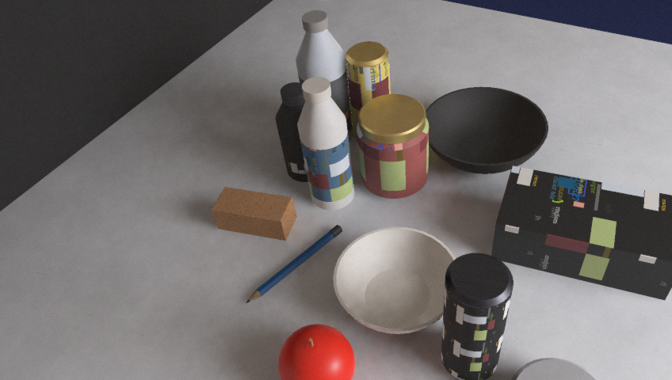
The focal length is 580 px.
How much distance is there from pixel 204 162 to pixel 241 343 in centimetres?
29.5

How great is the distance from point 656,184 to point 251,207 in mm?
478

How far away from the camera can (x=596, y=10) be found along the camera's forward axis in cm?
223.1

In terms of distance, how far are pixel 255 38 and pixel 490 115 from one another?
0.453 metres

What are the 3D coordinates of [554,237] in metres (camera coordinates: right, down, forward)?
(0.216, 0.047, 0.571)

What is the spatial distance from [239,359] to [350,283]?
5.36 inches

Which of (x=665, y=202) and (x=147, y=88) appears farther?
(x=147, y=88)

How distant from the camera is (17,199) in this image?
2.558ft

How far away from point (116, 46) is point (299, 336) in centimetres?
54.8

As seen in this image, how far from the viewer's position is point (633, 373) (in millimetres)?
526

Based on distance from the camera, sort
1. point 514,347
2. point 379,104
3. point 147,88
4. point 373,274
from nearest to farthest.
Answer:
1. point 514,347
2. point 373,274
3. point 379,104
4. point 147,88

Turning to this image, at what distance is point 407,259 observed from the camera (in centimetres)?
62.9

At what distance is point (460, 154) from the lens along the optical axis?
746 mm

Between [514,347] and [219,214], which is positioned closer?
[514,347]

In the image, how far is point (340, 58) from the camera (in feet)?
2.306

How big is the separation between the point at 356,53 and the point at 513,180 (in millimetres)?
241

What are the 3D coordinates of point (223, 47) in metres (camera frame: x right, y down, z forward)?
(-0.196, -0.247, 1.001)

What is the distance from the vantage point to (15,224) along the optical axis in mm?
747

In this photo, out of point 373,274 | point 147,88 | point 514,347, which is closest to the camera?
point 514,347

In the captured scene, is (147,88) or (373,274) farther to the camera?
(147,88)

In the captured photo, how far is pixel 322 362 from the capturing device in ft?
1.636

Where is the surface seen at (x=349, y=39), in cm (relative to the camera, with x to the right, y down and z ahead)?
(2.2, -25.4, 97.6)

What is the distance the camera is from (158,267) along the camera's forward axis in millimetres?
672
